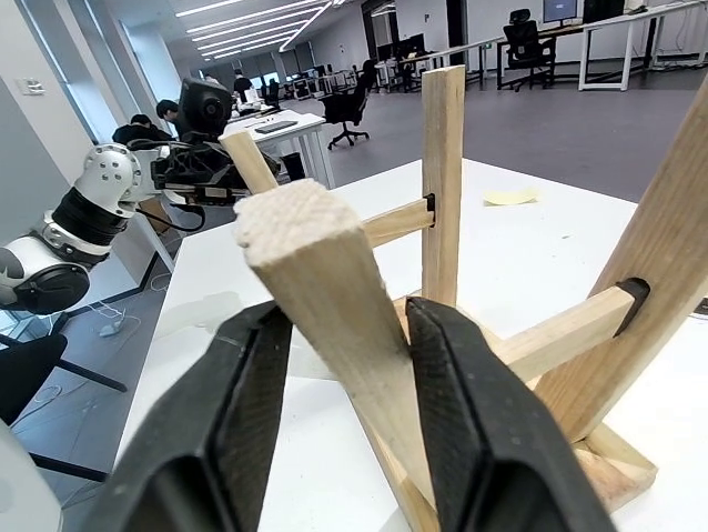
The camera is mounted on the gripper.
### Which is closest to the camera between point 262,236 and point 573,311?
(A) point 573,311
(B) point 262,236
B

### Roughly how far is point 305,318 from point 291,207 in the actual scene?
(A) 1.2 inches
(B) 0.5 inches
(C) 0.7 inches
A

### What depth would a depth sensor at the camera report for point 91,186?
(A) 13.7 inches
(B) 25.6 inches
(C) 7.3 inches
A

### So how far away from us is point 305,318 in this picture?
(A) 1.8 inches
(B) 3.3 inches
B

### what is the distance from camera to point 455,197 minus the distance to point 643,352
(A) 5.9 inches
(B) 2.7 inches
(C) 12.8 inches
B

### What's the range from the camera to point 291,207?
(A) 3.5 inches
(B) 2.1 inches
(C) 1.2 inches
A

